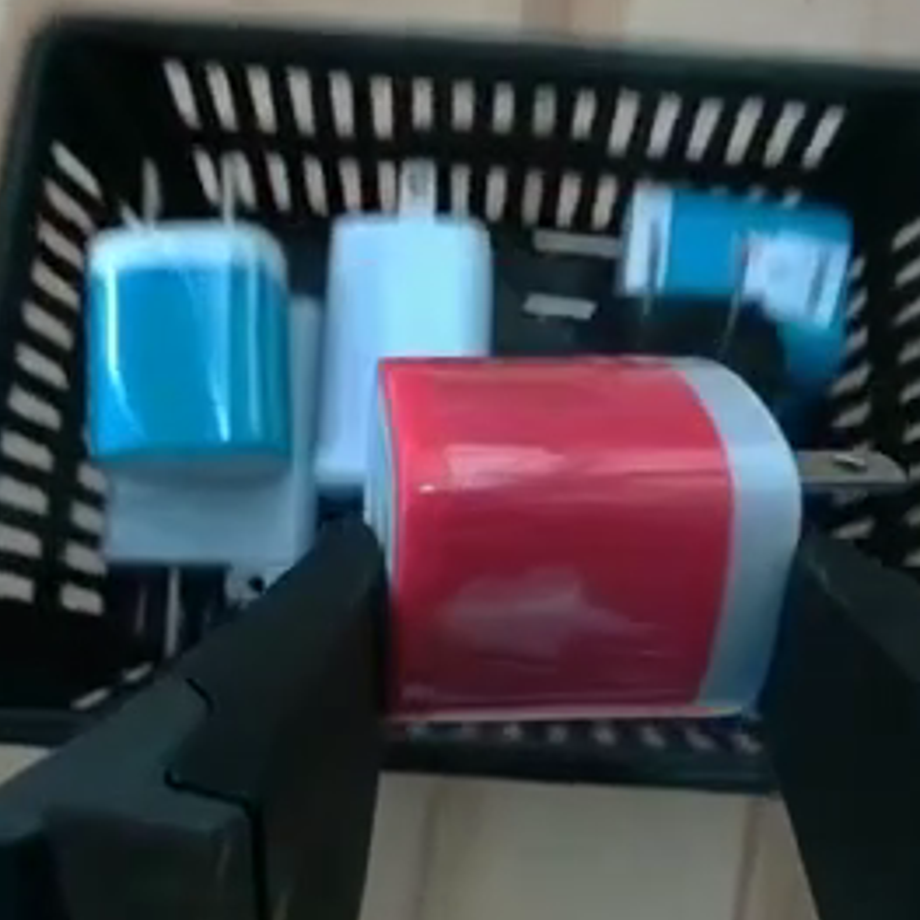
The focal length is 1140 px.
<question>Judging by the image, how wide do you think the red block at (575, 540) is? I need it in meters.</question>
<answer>About 0.035 meters, judging by the image.</answer>
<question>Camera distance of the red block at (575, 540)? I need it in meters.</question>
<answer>0.092 meters from the camera.</answer>
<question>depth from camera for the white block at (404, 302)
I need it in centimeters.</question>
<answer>The camera is 18.3 centimeters from the white block at (404, 302).</answer>
